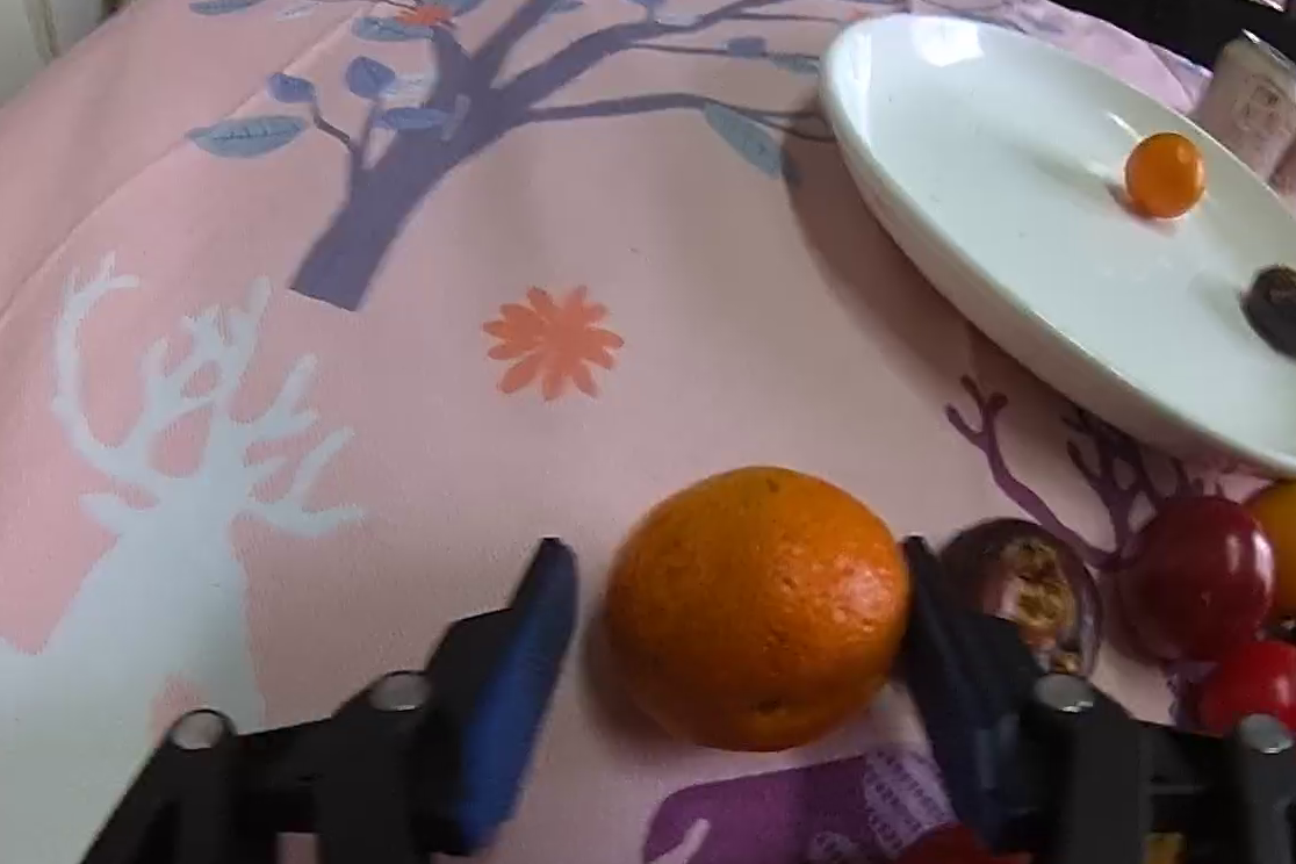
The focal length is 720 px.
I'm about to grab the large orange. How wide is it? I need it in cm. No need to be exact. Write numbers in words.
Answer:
four centimetres
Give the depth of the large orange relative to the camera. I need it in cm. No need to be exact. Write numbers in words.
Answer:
nine centimetres
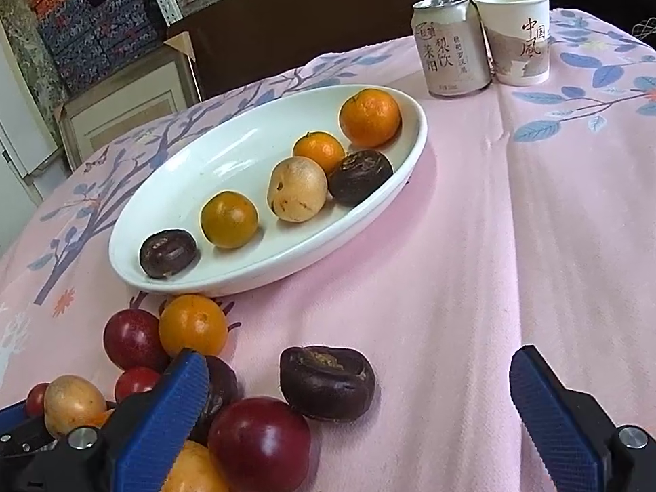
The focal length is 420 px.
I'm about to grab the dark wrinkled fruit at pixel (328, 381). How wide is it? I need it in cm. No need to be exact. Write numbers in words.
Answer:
four centimetres
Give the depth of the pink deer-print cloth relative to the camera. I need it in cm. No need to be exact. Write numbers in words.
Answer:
eighteen centimetres
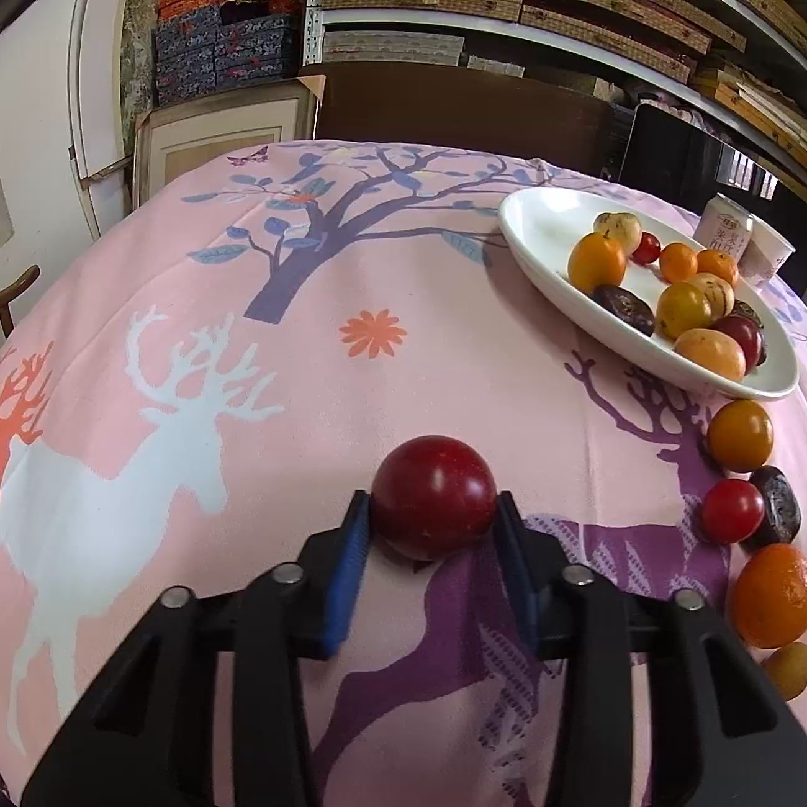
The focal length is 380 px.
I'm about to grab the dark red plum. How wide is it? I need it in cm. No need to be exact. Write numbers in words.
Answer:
four centimetres
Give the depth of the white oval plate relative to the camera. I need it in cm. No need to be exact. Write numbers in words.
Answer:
twenty-six centimetres
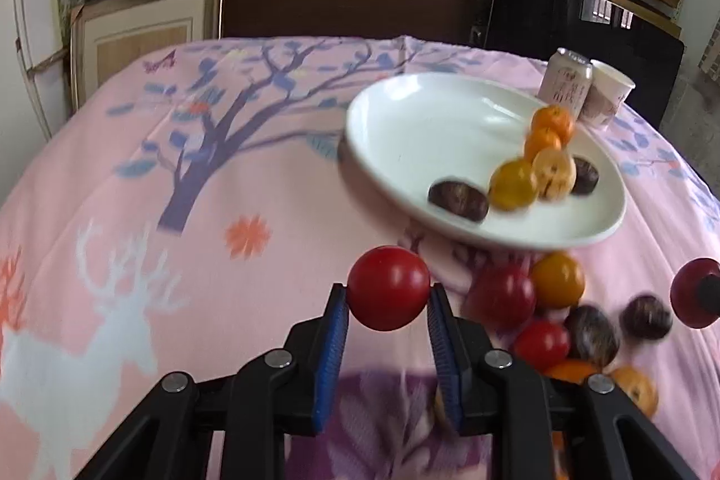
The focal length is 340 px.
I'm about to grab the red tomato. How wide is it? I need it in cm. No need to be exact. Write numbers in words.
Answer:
three centimetres
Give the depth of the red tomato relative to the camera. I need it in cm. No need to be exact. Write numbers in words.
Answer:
eleven centimetres
